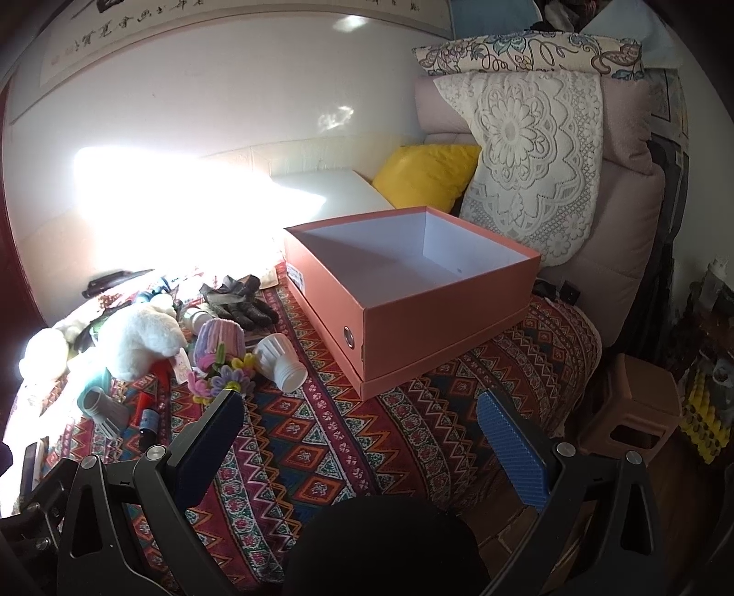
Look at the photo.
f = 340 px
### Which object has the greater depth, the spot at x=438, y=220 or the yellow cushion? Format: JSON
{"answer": "yellow cushion"}

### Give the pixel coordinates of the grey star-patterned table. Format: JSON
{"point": null}

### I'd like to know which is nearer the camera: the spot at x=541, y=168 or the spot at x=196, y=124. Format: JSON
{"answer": "spot at x=541, y=168"}

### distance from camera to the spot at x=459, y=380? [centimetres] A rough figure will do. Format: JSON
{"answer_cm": 37}

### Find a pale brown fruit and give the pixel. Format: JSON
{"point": null}

